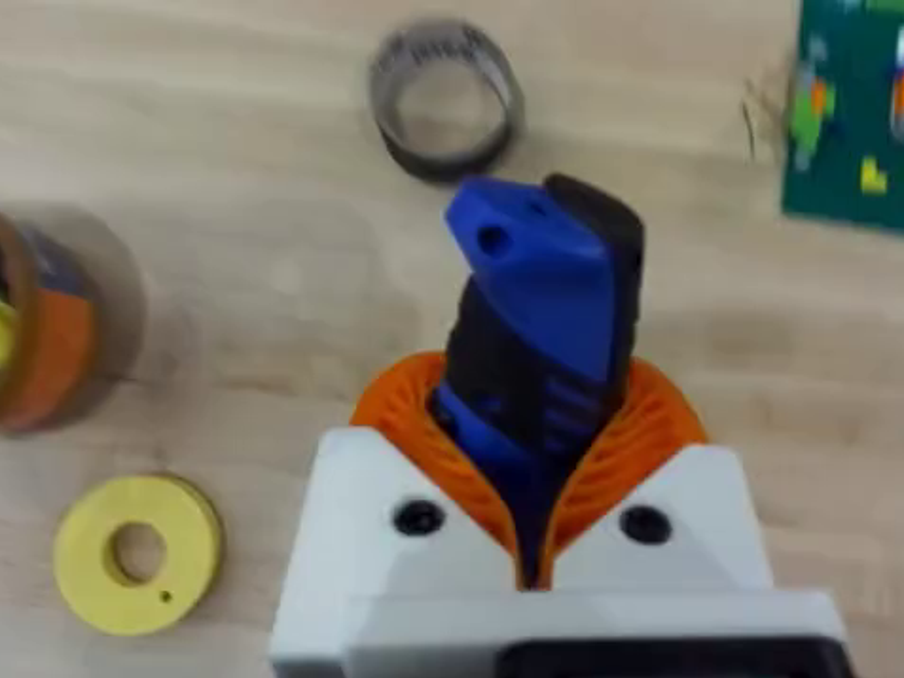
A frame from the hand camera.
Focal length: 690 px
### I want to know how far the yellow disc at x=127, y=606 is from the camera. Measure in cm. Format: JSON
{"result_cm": 39.4}

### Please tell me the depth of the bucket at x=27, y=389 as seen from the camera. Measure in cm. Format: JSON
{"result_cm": 35.1}

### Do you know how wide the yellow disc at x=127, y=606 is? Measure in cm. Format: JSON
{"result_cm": 9.3}

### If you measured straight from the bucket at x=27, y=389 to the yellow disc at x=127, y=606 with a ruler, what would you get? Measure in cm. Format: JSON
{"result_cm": 13.8}

